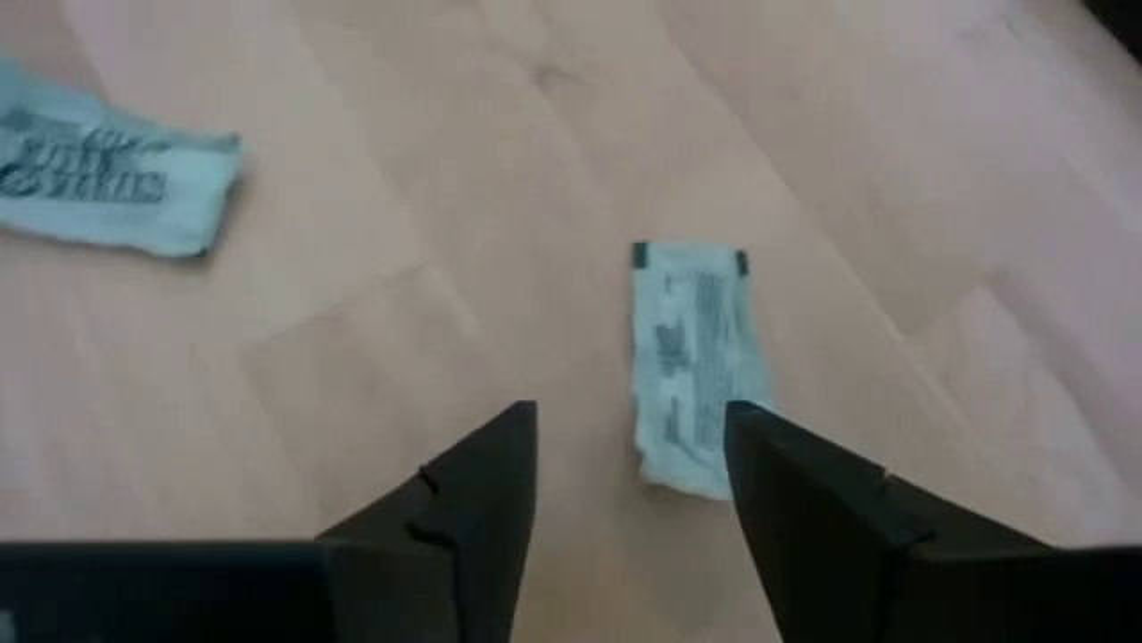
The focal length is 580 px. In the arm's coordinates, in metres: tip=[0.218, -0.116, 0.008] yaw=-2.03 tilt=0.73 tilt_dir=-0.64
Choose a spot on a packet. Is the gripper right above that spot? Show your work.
Packet: pixel (695, 365)
Spot straight below the gripper: (606, 442)
Gap right in the picture ≈ 0.021 m
Gap up in the picture ≈ 0.018 m
Picture right, in the arm's axes = (cos(yaw), sin(yaw)) = (cos(-2.03), sin(-2.03)) = (-0.443, -0.896)
Picture up, in the arm's axes = (-sin(yaw), cos(yaw)) = (0.896, -0.443)
Move = gap right * picture right + gap up * picture up = 0.021 * (-0.443, -0.896) + 0.018 * (0.896, -0.443) = (0.007, -0.027) m
Target = tip + move = (0.218, -0.116) + (0.007, -0.027) = (0.225, -0.143) m
Length of the move = sqrt(0.007^2 + (-0.027)^2) = 0.028 m
Lined up (within 0.02 m)? 0.028 >= 0.02, so no
